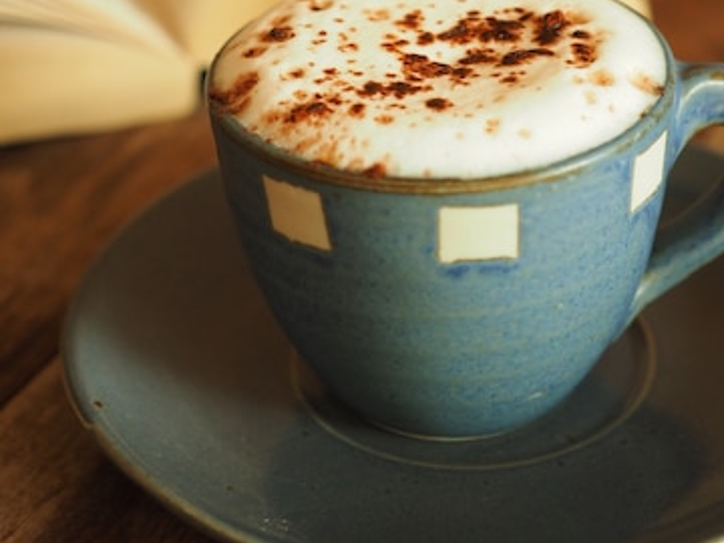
If you measured straight from the milk foam at (439, 73) to the blue ceramic cup at (491, 258) with a ruler, what would you get (cm)?
Answer:
3.9
depth from camera for the blue ceramic cup
Use cm.
Answer:
39.3
Please report the distance between the lens and the milk foam. Use cm.
Answer:
40.9
